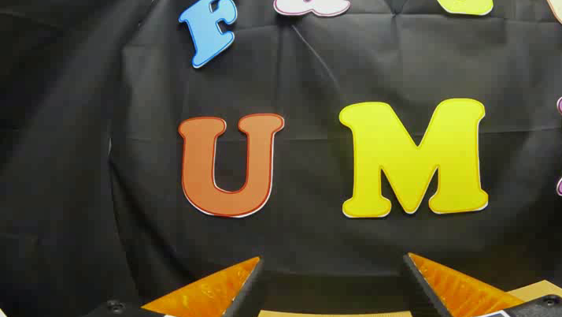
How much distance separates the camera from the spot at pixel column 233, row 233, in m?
About 0.574 m
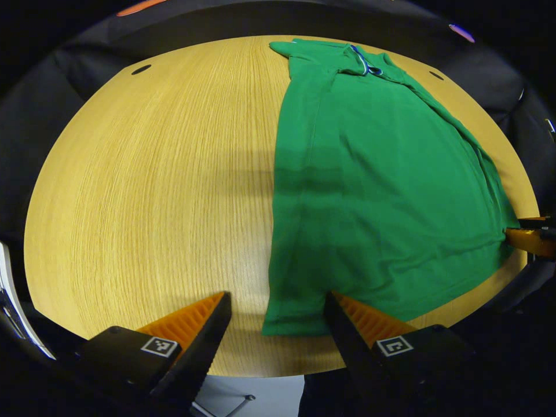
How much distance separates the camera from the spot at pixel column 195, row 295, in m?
About 0.116 m
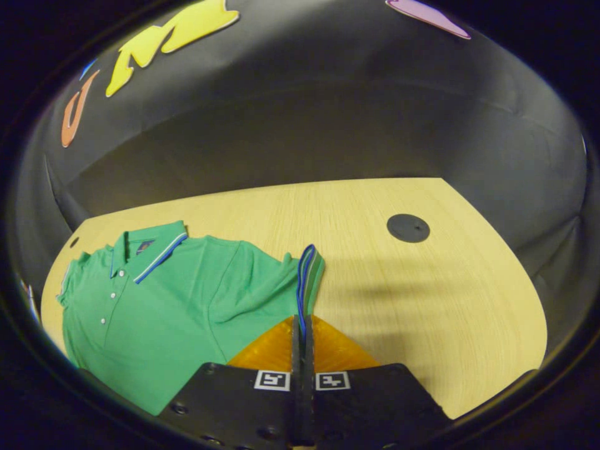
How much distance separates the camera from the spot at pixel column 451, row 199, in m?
About 0.250 m
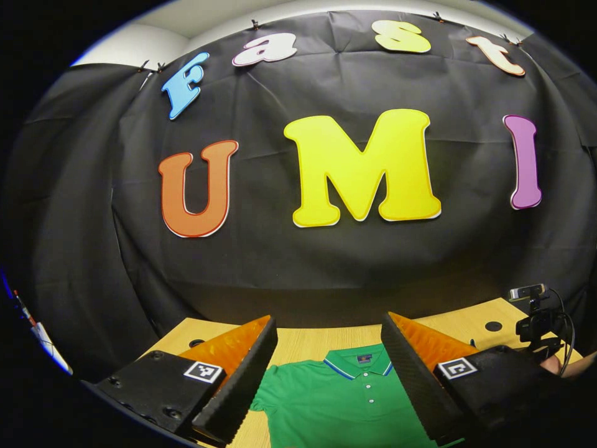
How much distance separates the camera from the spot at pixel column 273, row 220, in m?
About 0.425 m
